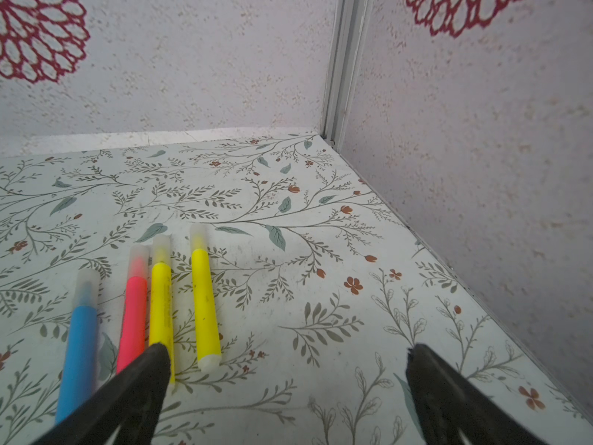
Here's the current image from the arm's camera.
Query: How much further from the lens than the pink pen at pixel 133,316 is point 470,255?
Result: 115 millimetres
Query: How much further from the lens than the blue pen at pixel 87,282 is point 439,224?
Result: 129 millimetres
Query: How much further from the lens than the outer yellow pen at pixel 198,236 is point 151,58?
Result: 115 millimetres
Query: How much further from the lens than point 440,73 is point 393,177?
Result: 97 millimetres
Query: What's the z-distance of point 63,110 from the camera?
Result: 361 millimetres
Query: What's the depth to point 332,20?
Result: 411 millimetres
Query: From the outer yellow pen at pixel 198,236, how far is the pink pen at pixel 133,316?
Result: 86 millimetres
